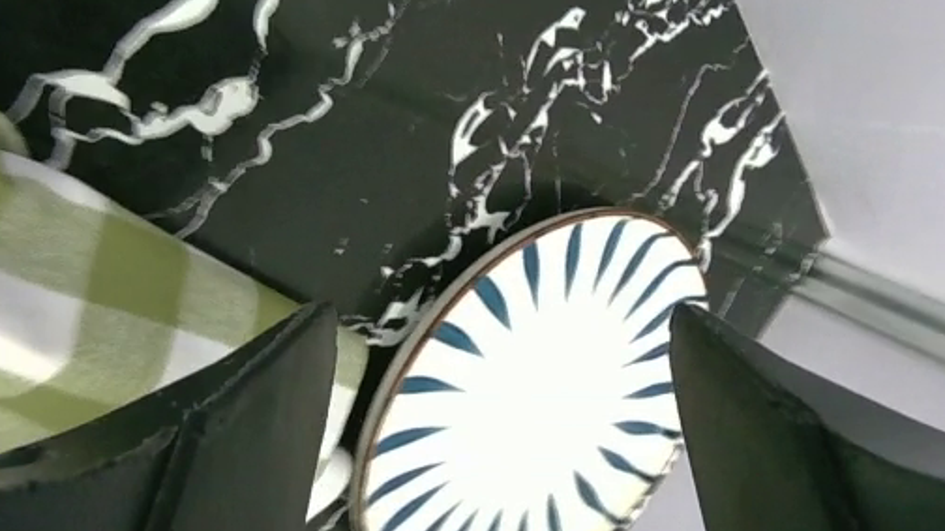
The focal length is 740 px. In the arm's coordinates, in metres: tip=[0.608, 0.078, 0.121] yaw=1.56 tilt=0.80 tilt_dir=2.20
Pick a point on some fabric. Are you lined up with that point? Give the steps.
Fabric: at (53, 308)
Going straight down, the gripper lands at: (272, 172)
Gap right in the picture ≈ -0.069 m
Gap up in the picture ≈ -0.006 m
Picture right, in the arm's axes = (cos(yaw), sin(yaw)) = (cos(1.56), sin(1.56)) = (0.011, 1.000)
Picture up, in the arm's axes = (-sin(yaw), cos(yaw)) = (-1.000, 0.011)
Move = gap right × picture right + gap up × picture up = -0.069 × (0.011, 1.000) + (-0.006) × (-1.000, 0.011) = (0.005, -0.069) m
New position = tip + move = (0.608, 0.078) + (0.005, -0.069) = (0.613, 0.009) m
Distance to move = √(0.005² + (-0.069)²) = 0.069 m
Lined up (within 0.02 m)? 0.069 ≥ 0.02, so no
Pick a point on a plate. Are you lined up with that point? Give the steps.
Plate: at (524, 430)
Going straight down, the gripper lands at: (272, 172)
Gap right in the picture ≈ 0.096 m
Gap up in the picture ≈ -0.148 m
Picture right, in the arm's axes = (cos(yaw), sin(yaw)) = (cos(1.56), sin(1.56)) = (0.011, 1.000)
Picture up, in the arm's axes = (-sin(yaw), cos(yaw)) = (-1.000, 0.011)
Move = gap right × picture right + gap up × picture up = 0.096 × (0.011, 1.000) + (-0.148) × (-1.000, 0.011) = (0.149, 0.094) m
New position = tip + move = (0.608, 0.078) + (0.149, 0.094) = (0.757, 0.172) m
Distance to move = √(0.149² + 0.094²) = 0.176 m
Lined up (within 0.02 m)? 0.176 ≥ 0.02, so no
